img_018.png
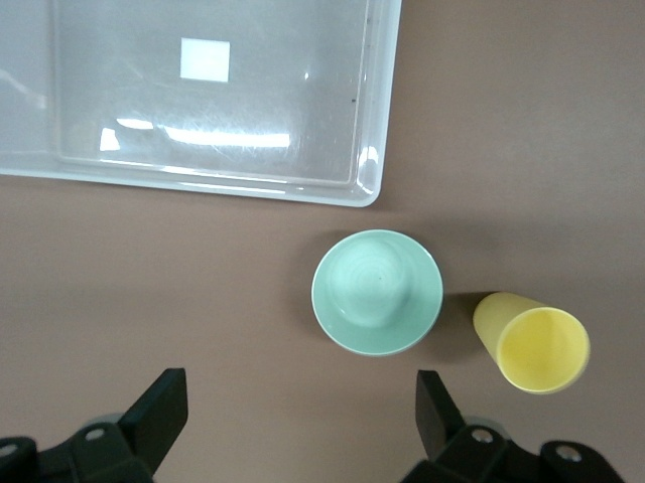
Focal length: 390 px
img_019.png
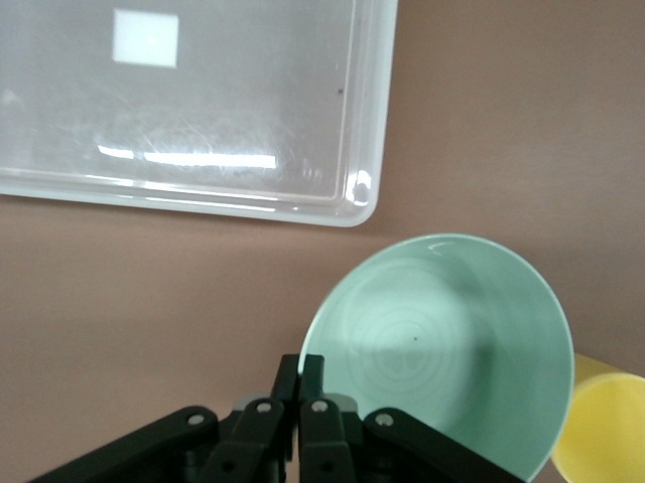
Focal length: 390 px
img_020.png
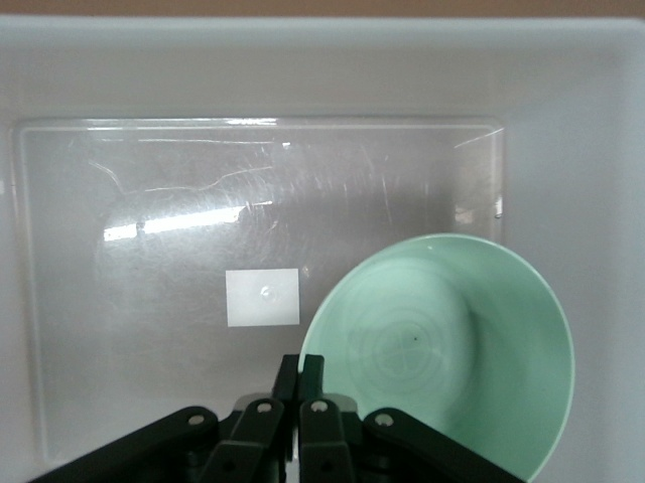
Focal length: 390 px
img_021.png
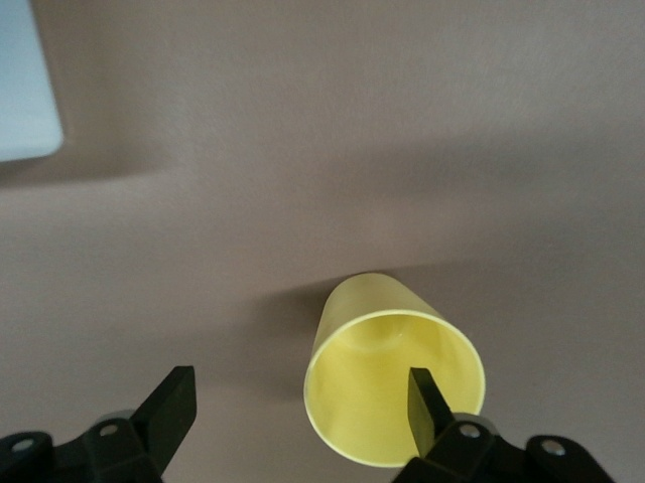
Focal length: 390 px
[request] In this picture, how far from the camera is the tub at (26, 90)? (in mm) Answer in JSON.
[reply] {"estimate_mm": 206}
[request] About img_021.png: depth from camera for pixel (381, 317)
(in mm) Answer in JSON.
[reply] {"estimate_mm": 239}
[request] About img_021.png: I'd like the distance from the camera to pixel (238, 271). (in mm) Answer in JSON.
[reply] {"estimate_mm": 232}
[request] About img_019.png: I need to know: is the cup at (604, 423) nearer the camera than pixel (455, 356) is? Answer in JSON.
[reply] {"estimate": false}
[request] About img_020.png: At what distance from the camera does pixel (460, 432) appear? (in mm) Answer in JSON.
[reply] {"estimate_mm": 192}
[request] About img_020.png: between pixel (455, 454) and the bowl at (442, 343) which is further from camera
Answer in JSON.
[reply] {"estimate": "bowl at (442, 343)"}
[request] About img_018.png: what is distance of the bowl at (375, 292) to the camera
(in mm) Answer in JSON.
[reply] {"estimate_mm": 400}
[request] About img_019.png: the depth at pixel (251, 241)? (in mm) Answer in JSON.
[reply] {"estimate_mm": 291}
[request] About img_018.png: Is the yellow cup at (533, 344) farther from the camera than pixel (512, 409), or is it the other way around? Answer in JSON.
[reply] {"estimate": "pixel (512, 409)"}
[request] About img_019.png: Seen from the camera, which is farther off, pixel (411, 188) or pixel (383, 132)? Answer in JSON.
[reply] {"estimate": "pixel (411, 188)"}
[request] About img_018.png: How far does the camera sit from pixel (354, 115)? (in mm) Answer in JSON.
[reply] {"estimate_mm": 374}
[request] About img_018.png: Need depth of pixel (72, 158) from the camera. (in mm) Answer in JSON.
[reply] {"estimate_mm": 377}
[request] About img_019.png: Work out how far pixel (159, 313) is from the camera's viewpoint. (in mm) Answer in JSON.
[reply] {"estimate_mm": 295}
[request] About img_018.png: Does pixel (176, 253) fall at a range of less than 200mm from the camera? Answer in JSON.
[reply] {"estimate": false}
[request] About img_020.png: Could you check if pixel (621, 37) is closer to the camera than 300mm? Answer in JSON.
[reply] {"estimate": true}
